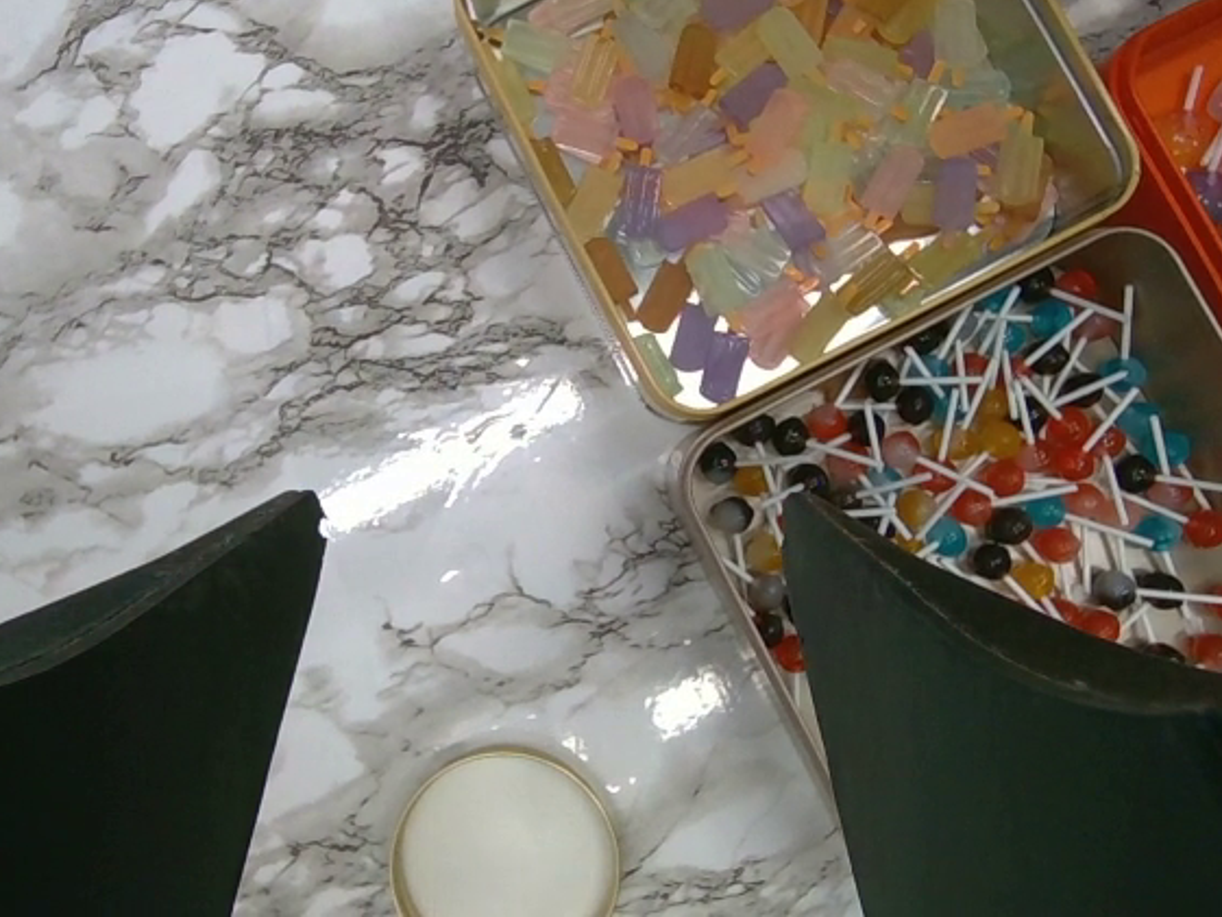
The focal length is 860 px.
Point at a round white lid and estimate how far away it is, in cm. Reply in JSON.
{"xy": [506, 835], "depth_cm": 32.3}
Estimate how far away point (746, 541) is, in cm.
32.5
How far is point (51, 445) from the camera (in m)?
0.338
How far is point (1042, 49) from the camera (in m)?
0.300
